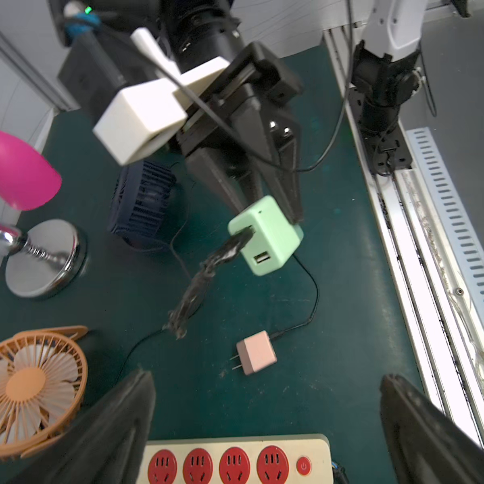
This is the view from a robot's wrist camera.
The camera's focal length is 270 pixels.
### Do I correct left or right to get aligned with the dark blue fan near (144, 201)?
Left.

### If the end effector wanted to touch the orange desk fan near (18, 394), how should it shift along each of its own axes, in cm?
Shift 28.8 cm to the left, 20.9 cm down and 14.0 cm forward.

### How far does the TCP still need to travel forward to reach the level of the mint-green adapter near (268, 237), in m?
0.083 m more.

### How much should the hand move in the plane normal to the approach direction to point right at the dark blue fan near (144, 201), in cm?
In the gripper's frame, pointing the fingers straight at the dark blue fan near (144, 201) calls for a shift of 18.2 cm to the left and 5.2 cm down.

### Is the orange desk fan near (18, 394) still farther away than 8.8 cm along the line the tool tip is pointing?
Yes

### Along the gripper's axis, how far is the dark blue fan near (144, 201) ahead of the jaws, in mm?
317 mm in the pointing direction.

